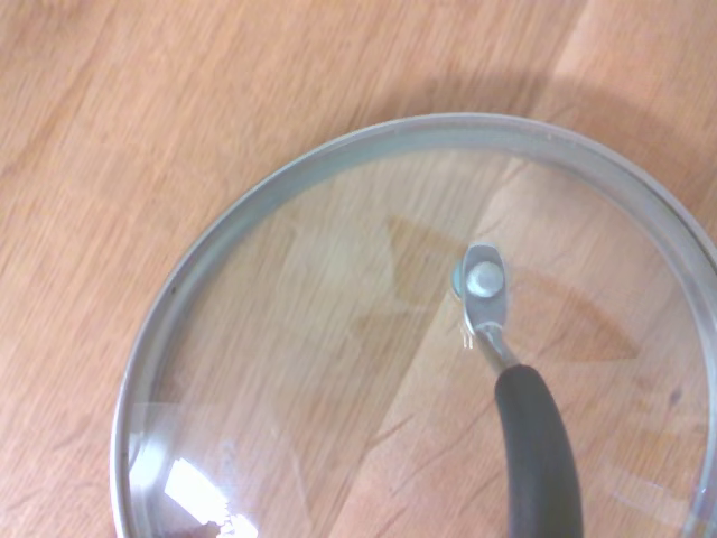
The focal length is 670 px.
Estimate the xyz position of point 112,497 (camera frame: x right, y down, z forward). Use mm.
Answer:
(-61, 54, 163)

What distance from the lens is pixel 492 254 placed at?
0.567 feet

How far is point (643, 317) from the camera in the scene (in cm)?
18.1

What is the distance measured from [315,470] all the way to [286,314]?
4.1 cm

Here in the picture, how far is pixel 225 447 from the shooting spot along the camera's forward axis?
16.7 centimetres

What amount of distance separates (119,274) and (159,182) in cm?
2.4

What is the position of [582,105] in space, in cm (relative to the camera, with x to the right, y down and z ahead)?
(5.5, -4.3, 17.4)

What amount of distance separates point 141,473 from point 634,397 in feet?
0.425

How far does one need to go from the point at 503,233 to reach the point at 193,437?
0.305ft

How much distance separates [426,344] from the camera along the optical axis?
17.3 cm

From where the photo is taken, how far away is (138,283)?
0.528ft

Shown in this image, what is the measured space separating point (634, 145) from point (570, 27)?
3.5 cm

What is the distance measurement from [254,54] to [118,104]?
0.110ft

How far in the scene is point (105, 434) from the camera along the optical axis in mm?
163

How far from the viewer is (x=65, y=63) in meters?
0.152

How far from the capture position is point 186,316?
162 millimetres

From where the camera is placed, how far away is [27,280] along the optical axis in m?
0.157

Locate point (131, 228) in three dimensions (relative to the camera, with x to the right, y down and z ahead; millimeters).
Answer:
(-56, -11, 159)
